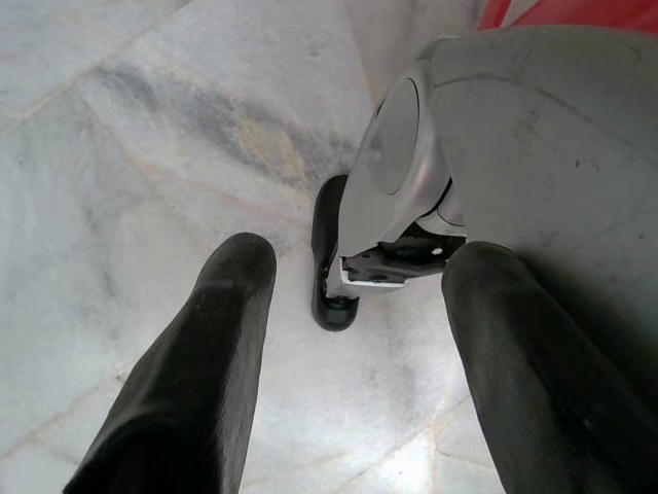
Q1. How far back from the lens is point column 388, row 110?
A1. Around 236 millimeters.

Q2. What is the depth value of point column 9, row 348?
A2. 540 millimeters.

Q3. Find the distance between point column 140, row 151 and the camera.
A3. Estimated at 533 millimeters.

Q4. How far is point column 450, row 469 from where the picture was taken?
A4. 605 millimeters or so.

Q5. Is the gap between the camera and point column 353, row 31 smaller than 200 millimeters?
A5. No

Q6. So how far away from us is point column 186, row 101 in this picture?
A6. Estimated at 531 millimeters.

Q7. What's the depth of point column 411, row 336 in this frame?
A7. 584 millimeters.

Q8. Distance from point column 186, row 101 to point column 411, row 336?
A8. Estimated: 433 millimeters.

